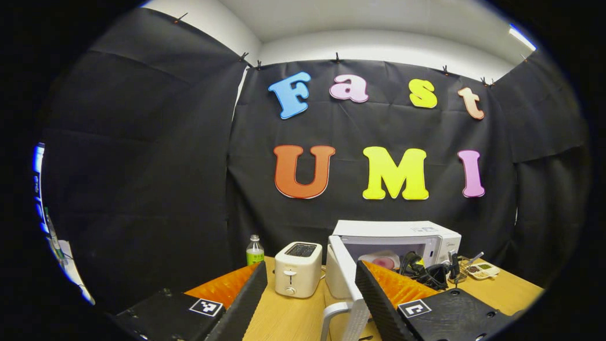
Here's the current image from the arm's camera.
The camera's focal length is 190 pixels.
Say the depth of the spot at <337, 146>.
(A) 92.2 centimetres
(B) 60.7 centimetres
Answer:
A
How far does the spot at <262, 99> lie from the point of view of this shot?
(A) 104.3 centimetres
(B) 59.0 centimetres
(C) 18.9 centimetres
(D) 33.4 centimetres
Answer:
A
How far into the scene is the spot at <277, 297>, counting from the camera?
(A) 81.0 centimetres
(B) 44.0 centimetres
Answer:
B
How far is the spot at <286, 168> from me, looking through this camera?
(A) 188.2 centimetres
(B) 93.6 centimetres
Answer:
B
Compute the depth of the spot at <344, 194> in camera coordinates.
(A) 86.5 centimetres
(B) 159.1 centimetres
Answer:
A
